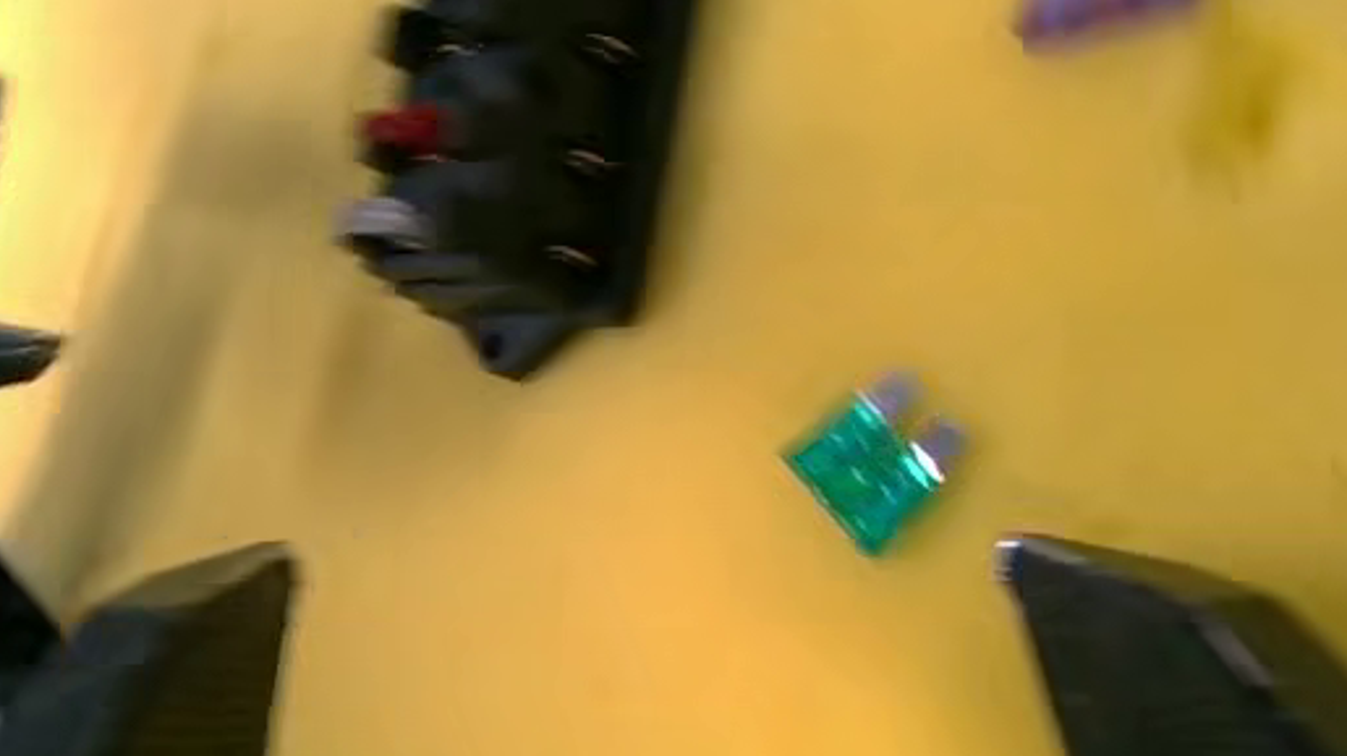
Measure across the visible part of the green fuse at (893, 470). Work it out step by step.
Actual size ≈ 1.5 cm
Opposite edges: (843, 411), (922, 505)
Size in the image = √((922 - 843)² + (505 - 411)²) = 123 px
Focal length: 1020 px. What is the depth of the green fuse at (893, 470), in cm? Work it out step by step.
Distance = focal length × actual size / size in the image = 1020 × 1.5 / 123 = 12.4 cm
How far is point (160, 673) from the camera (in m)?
0.069
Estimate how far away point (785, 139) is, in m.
0.146
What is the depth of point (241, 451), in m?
0.240
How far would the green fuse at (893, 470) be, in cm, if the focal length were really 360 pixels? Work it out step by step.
Distance = focal length × actual size / size in the image = 360 × 1.5 / 123 = 4.4 cm
